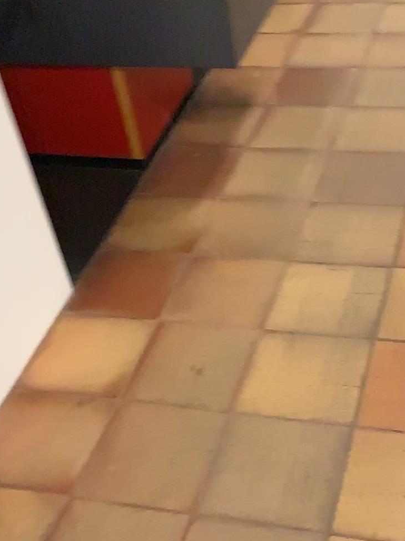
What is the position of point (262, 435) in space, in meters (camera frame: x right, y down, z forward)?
(0.12, 0.32, 1.71)

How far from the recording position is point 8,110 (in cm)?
244

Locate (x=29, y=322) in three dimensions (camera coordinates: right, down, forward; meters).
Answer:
(-0.37, 0.12, 1.96)

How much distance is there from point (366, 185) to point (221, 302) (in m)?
0.56

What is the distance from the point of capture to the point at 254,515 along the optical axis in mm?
1567

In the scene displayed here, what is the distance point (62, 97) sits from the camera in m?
2.51

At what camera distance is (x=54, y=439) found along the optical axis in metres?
1.79

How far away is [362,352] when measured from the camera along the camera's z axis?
1.84 metres

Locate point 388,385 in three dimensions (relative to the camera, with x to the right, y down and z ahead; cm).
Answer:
(37, 23, 175)

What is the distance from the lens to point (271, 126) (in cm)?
263

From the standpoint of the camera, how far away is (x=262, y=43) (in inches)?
121

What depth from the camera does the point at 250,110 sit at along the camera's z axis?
2.72 metres

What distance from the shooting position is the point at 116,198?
2.46 meters
